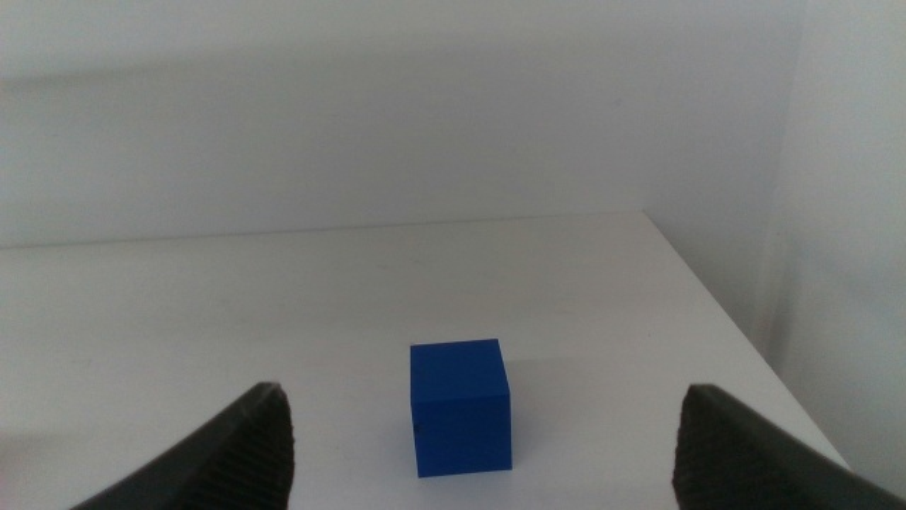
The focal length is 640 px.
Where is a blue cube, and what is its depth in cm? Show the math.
Location: (457, 373)
Endpoints: (455, 343), (466, 471)
Apparent span = √((466 - 455)² + (471 - 343)²) = 128 px
True span ≈ 6.7 cm
Depth = focal length × true span / apparent span = 640 × 6.7 / 128 = 33.5 cm
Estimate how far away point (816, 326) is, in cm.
57.3
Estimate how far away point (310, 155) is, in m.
0.631
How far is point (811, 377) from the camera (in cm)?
58.3
